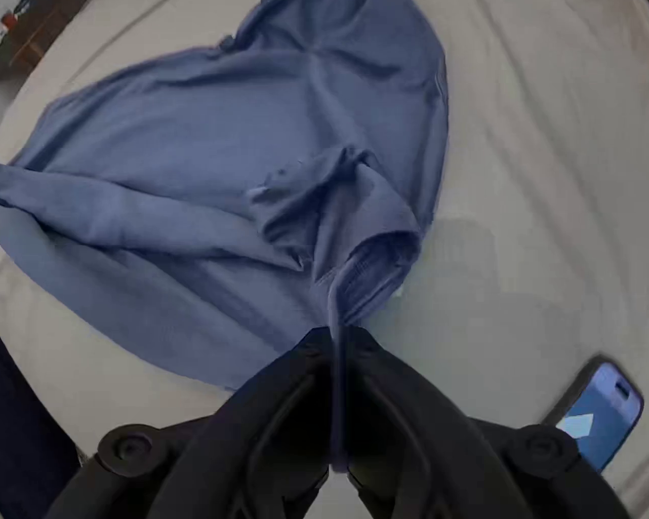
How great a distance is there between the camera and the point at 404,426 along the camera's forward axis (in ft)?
0.201

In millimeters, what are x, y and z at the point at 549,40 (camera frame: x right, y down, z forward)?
(230, -211, 170)

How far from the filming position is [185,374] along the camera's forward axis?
0.170m

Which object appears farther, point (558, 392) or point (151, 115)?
point (151, 115)

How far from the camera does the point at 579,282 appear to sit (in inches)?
5.36

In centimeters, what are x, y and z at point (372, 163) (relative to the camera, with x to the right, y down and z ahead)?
(2.9, -5.8, 16.6)

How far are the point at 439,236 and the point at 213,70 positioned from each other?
242 mm

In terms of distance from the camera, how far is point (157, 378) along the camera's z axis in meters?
0.186

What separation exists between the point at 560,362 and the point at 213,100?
32.6 cm

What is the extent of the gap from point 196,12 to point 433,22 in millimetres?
340

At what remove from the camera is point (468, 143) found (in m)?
0.171

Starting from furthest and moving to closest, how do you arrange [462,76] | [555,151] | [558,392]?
[462,76] > [555,151] > [558,392]

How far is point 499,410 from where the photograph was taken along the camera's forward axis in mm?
136

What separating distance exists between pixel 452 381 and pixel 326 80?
0.741 feet

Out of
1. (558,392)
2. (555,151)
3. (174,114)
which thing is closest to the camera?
(558,392)

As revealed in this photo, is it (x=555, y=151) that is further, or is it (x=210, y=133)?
(x=210, y=133)

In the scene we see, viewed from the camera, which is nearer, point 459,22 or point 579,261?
point 579,261

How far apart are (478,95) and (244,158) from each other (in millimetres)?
186

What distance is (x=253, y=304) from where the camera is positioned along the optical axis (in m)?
0.173

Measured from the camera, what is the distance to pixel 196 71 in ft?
0.726

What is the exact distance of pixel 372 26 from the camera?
7.49 inches

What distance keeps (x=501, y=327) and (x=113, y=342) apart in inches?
11.23

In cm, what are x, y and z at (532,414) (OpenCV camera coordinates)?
(12.2, 10.0, 13.0)
